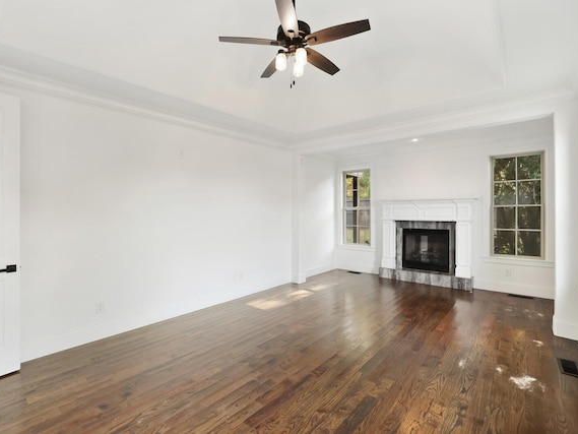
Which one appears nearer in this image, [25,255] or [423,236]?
[25,255]

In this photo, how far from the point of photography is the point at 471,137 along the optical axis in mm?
5488

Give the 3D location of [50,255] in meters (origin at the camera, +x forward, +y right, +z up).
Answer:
(3.09, -2.44, -0.40)

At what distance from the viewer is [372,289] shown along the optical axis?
561 cm

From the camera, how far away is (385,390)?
2495 mm

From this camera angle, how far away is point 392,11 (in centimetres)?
305

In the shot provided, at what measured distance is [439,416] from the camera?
2200 mm

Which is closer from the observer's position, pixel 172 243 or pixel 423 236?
pixel 172 243

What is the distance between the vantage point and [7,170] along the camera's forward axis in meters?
2.69

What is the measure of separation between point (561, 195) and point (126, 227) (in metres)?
5.07

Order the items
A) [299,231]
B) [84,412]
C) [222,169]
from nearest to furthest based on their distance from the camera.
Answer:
[84,412]
[222,169]
[299,231]

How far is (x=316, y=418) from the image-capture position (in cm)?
217

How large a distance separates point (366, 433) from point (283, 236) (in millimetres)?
4171

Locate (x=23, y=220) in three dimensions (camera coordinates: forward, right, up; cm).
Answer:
(292, -257, -3)

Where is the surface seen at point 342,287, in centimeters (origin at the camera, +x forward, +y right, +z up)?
(576, 99, -130)

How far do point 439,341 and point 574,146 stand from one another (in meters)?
2.62

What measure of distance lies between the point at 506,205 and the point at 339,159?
11.1 ft

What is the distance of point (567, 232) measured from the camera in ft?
11.7

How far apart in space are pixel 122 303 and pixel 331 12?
393 cm

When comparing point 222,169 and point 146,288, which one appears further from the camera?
point 222,169

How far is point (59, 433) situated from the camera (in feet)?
6.50

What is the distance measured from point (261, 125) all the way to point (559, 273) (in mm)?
4203

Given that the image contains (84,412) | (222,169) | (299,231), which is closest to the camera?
(84,412)
